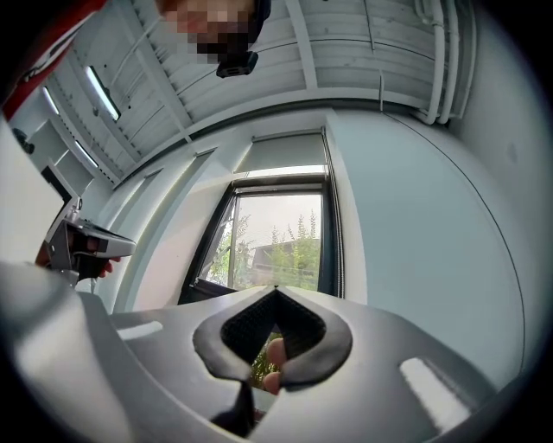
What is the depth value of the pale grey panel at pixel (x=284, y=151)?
1038 millimetres

